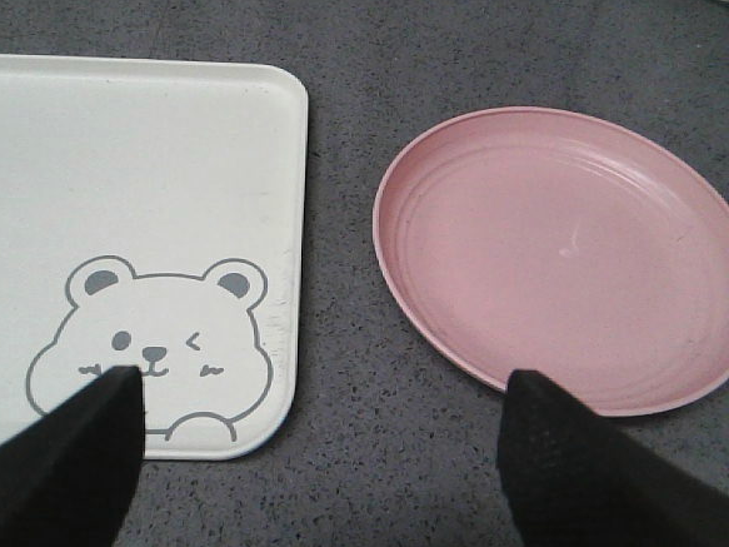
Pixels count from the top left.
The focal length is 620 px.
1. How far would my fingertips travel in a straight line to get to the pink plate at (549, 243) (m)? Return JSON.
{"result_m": 0.265}
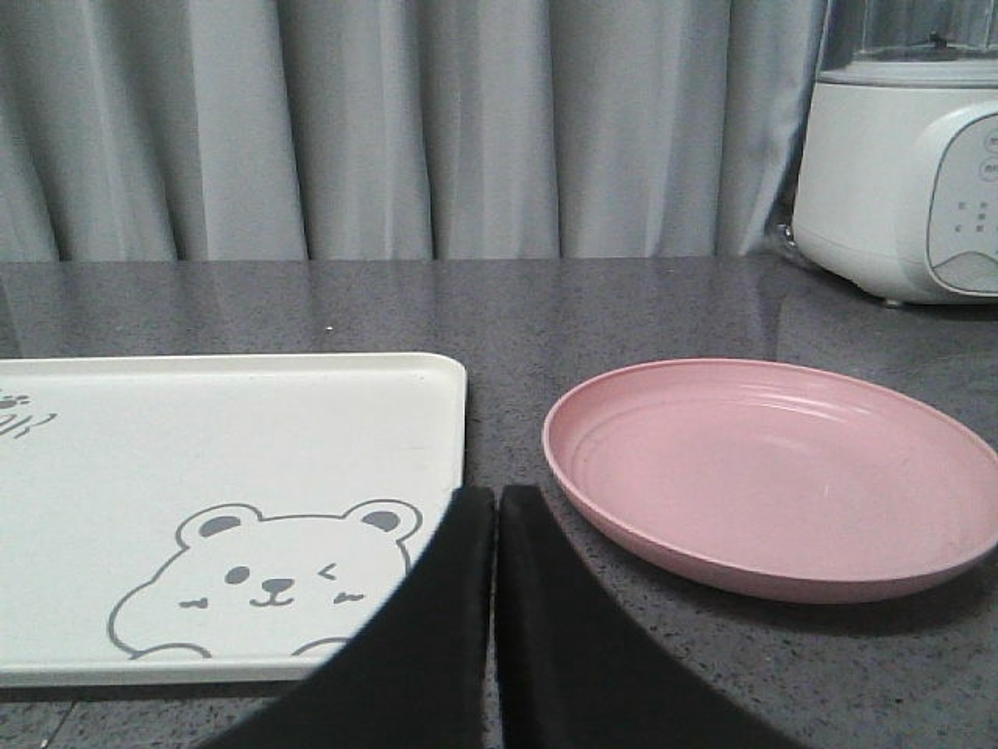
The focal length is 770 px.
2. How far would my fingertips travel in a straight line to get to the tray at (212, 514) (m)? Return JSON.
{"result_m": 0.265}
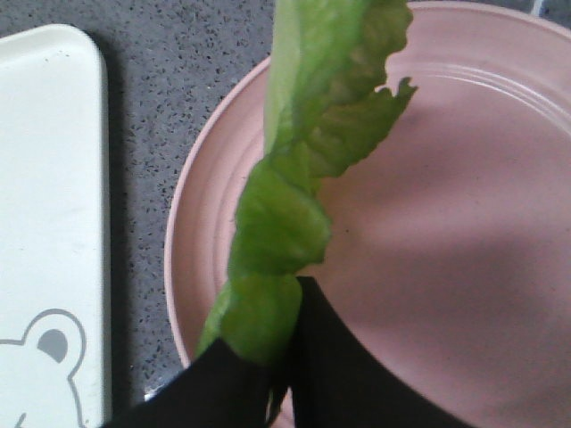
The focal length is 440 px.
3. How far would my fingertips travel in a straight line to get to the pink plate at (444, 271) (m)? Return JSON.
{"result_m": 0.084}
